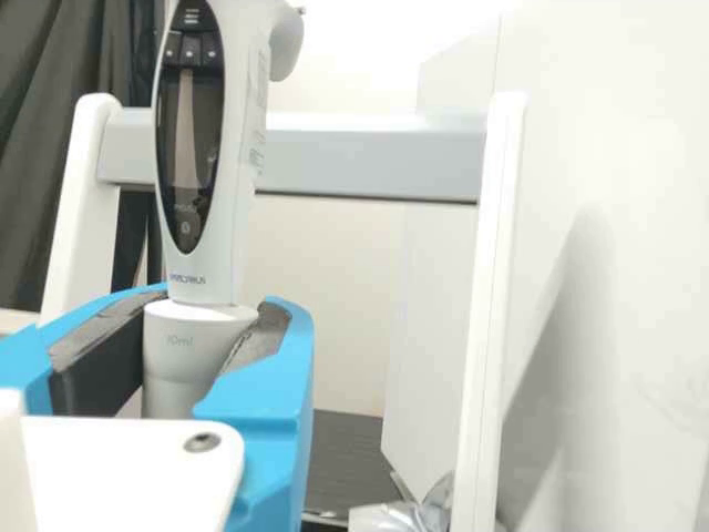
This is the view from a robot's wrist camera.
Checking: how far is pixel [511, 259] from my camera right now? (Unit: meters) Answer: Approximately 0.254 meters.
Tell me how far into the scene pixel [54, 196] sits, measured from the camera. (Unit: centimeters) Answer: Around 103.8 centimeters.
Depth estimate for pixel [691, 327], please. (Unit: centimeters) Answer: Approximately 23.3 centimeters.
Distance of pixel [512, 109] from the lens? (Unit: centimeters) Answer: 26.3 centimeters or so.
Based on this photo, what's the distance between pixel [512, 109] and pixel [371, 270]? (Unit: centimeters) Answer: About 82.5 centimeters apart.
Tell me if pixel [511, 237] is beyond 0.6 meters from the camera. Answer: no
